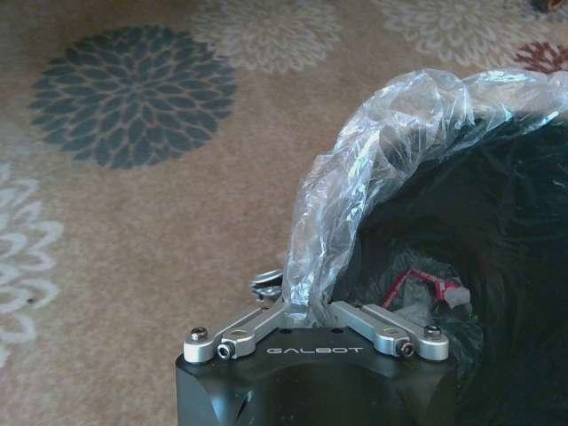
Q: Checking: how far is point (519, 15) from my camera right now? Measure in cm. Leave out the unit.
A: 89.3
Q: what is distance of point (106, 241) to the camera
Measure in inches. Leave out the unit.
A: 20.8
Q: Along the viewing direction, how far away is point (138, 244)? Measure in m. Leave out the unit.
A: 0.532
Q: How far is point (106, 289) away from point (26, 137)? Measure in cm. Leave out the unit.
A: 32.7
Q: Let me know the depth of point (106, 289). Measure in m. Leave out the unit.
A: 0.497
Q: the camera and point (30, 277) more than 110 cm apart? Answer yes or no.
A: no
